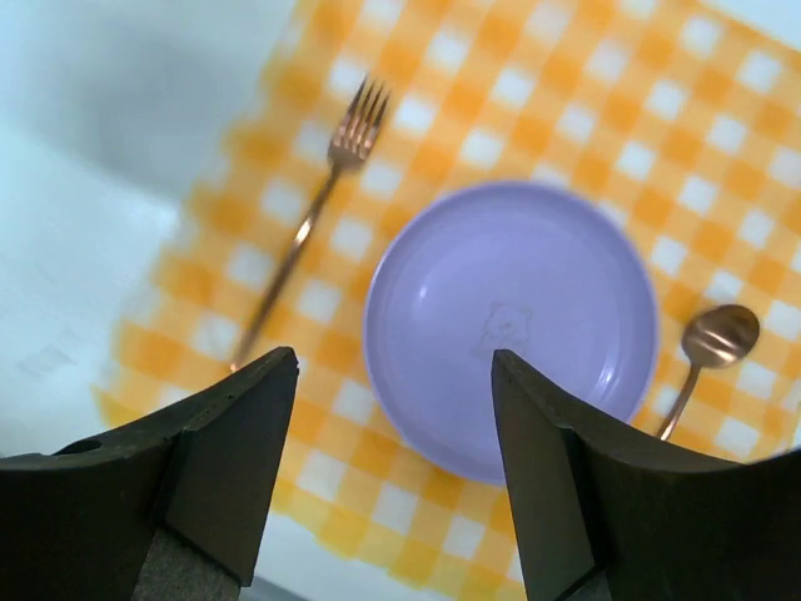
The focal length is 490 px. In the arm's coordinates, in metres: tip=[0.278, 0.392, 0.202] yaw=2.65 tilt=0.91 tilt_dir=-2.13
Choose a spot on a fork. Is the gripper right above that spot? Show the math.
Fork: at (313, 217)
Going straight down, the gripper lands at: (381, 337)
Gap right in the picture ≈ -0.045 m
Gap up in the picture ≈ 0.077 m
Picture right, in the arm's axes = (cos(yaw), sin(yaw)) = (cos(2.65), sin(2.65)) = (-0.882, 0.472)
Picture up, in the arm's axes = (-sin(yaw), cos(yaw)) = (-0.472, -0.882)
Move = gap right × picture right + gap up × picture up = -0.045 × (-0.882, 0.472) + 0.077 × (-0.472, -0.882) = (0.003, -0.089) m
Goal = tip + move = (0.278, 0.392) + (0.003, -0.089) = (0.281, 0.303) m
Distance to move = √(0.003² + (-0.089)²) = 0.089 m
Lined up (within 0.02 m)? 0.089 ≥ 0.02, so no
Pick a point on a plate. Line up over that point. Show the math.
Plate: at (511, 328)
Going straight down, the gripper lands at: (381, 337)
Gap right in the picture ≈ 0.086 m
Gap up in the picture ≈ 0.004 m
Picture right, in the arm's axes = (cos(yaw), sin(yaw)) = (cos(2.65), sin(2.65)) = (-0.882, 0.472)
Picture up, in the arm's axes = (-sin(yaw), cos(yaw)) = (-0.472, -0.882)
Move = gap right × picture right + gap up × picture up = 0.086 × (-0.882, 0.472) + 0.004 × (-0.472, -0.882) = (-0.078, 0.037) m
Goal = tip + move = (0.278, 0.392) + (-0.078, 0.037) = (0.200, 0.429) m
Distance to move = √((-0.078)² + 0.037²) = 0.086 m
Lined up to begin with (within 0.02 m)? 0.086 ≥ 0.02, so no
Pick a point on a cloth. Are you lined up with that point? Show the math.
Cloth: at (651, 150)
Going straight down, the gripper lands at: (381, 337)
Gap right in the picture ≈ 0.192 m
Gap up in the picture ≈ 0.131 m
Picture right, in the arm's axes = (cos(yaw), sin(yaw)) = (cos(2.65), sin(2.65)) = (-0.882, 0.472)
Picture up, in the arm's axes = (-sin(yaw), cos(yaw)) = (-0.472, -0.882)
Move = gap right × picture right + gap up × picture up = 0.192 × (-0.882, 0.472) + 0.131 × (-0.472, -0.882) = (-0.231, -0.025) m
Goal = tip + move = (0.278, 0.392) + (-0.231, -0.025) = (0.047, 0.367) m
Distance to move = √((-0.231)² + (-0.025)²) = 0.232 m
Lined up (within 0.02 m)? 0.232 ≥ 0.02, so no
